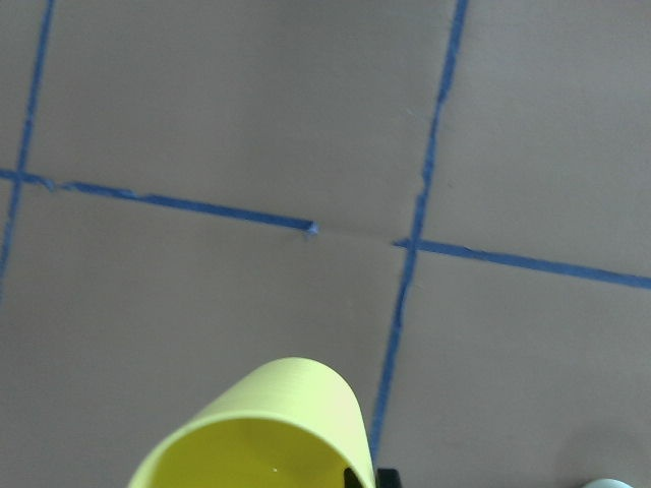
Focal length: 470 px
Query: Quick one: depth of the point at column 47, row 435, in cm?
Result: 46 centimetres
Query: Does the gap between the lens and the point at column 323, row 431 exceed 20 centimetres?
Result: no
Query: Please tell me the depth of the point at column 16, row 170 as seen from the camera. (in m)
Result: 0.47 metres
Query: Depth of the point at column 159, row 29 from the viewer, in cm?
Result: 45 centimetres
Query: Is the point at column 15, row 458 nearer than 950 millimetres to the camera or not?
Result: yes
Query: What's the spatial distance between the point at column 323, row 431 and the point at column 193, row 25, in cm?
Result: 42 centimetres
